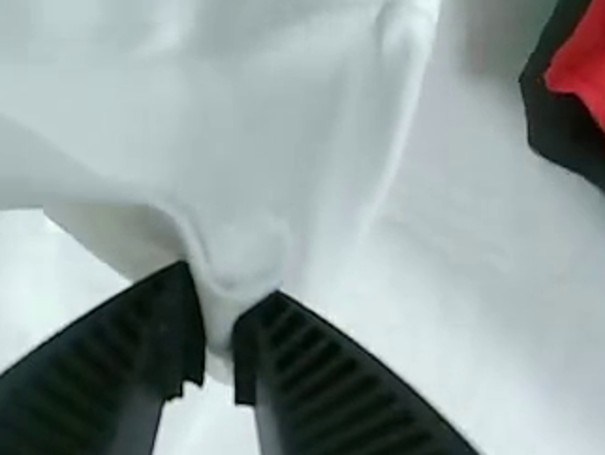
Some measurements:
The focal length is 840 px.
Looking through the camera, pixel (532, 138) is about 22.0 cm away.
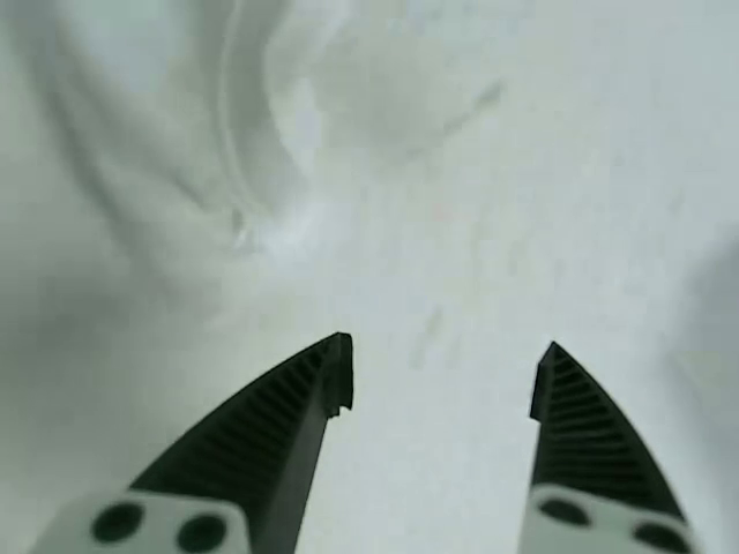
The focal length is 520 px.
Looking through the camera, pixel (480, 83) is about 18.9 cm away.
